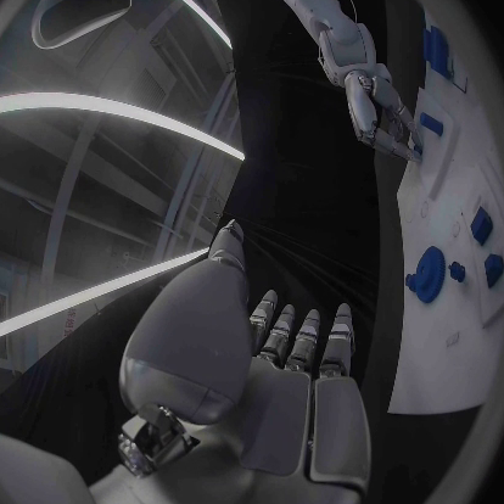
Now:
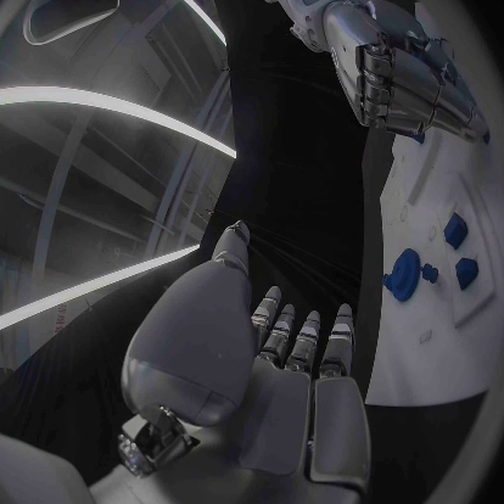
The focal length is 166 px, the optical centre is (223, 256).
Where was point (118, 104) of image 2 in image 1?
[125, 108]
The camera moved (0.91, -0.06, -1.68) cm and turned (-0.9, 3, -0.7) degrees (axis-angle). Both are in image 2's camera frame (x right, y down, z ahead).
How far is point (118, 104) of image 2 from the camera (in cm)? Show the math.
Same point in image 1: (125, 108)
Lens distortion: too large to triangulate
Depth by eye ≈ 109.5 cm
